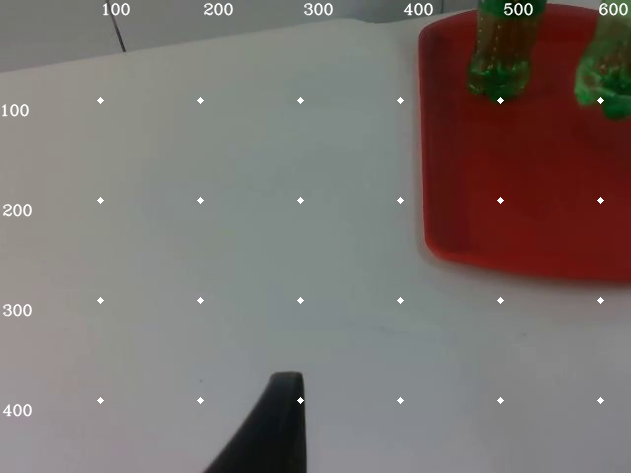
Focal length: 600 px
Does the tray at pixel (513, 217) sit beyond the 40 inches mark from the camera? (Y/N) N
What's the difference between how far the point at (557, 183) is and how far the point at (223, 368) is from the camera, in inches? 3.9 inches
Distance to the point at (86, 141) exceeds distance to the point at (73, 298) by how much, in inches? 4.9 inches
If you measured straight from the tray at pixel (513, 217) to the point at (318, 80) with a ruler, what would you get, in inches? 10.7 inches
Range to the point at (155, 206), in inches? 21.7 inches
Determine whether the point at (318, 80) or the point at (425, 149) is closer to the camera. the point at (425, 149)
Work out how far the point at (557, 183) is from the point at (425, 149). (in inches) 4.7 inches
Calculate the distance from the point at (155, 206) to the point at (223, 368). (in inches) 7.3 inches
